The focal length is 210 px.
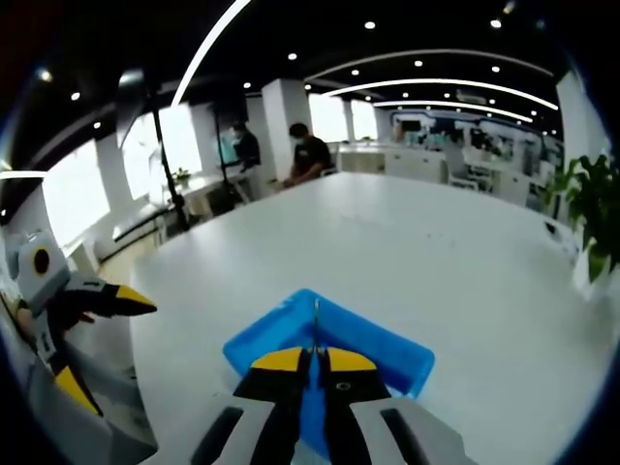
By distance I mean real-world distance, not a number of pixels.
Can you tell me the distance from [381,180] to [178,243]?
2.937ft

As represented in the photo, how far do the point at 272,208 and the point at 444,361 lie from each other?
67.3cm

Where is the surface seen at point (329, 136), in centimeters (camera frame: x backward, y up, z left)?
(-470.0, 289.9, -45.3)

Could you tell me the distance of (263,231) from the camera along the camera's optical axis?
1.793 ft

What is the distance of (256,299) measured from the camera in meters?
0.313

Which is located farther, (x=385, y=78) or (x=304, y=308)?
(x=385, y=78)

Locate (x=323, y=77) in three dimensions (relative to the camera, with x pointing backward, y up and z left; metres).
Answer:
(-3.291, 3.728, -0.235)

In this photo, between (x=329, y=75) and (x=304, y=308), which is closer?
(x=304, y=308)

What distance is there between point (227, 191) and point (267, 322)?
186.5 centimetres

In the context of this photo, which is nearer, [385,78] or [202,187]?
[202,187]

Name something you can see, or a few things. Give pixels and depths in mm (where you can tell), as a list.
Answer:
- tweezers (317, 325)
- blue container (387, 354): 174 mm

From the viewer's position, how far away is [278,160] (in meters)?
3.911

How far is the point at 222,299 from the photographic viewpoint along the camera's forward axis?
319mm

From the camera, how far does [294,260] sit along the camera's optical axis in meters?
0.400

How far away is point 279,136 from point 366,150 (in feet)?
5.785

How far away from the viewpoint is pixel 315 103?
411.8cm

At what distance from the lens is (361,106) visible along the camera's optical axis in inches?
196.09

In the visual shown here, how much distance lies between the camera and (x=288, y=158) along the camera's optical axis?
145.27 inches
